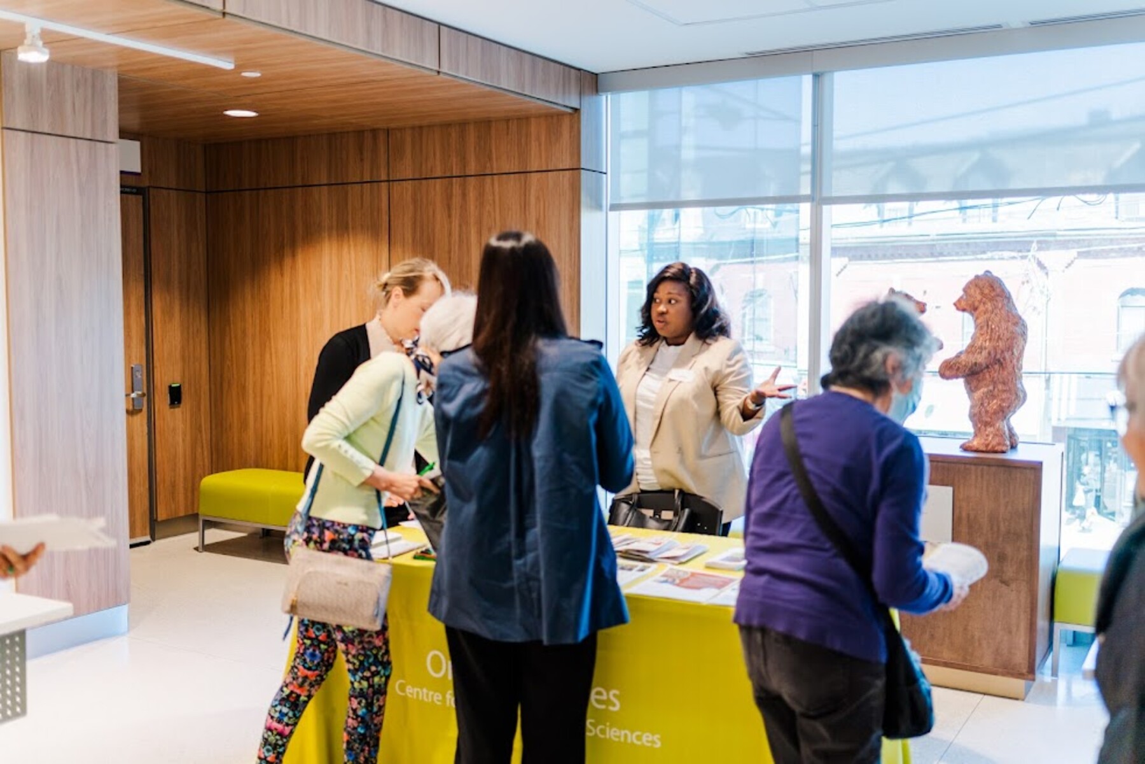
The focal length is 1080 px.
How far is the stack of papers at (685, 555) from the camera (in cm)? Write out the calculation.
Endpoints: (656, 559), (708, 547)
Real size: about 16.3 cm
Apparent size = sqrt((708 - 656)^2 + (559 - 547)^2) = 53 px
Distance = focal length * real size / apparent size = 1080 * 16.3 / 53 = 332.2 cm
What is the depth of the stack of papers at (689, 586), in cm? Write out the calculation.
Endpoints: (627, 592), (738, 579)
Real size: about 31.1 cm
Apparent size = sqrt((738 - 627)^2 + (592 - 579)^2) = 112 px
Distance = focal length * real size / apparent size = 1080 * 31.1 / 112 = 299.9 cm
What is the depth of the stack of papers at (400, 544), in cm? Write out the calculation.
Endpoints: (370, 552), (425, 541)
Real size: about 17.7 cm
Apparent size = sqrt((425 - 370)^2 + (552 - 541)^2) = 56 px
Distance = focal length * real size / apparent size = 1080 * 17.7 / 56 = 341.4 cm
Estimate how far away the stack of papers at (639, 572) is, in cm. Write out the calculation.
Endpoints: (617, 565), (658, 565)
Real size: about 11.8 cm
Apparent size = 658 - 617 = 41 px
Distance = focal length * real size / apparent size = 1080 * 11.8 / 41 = 310.8 cm
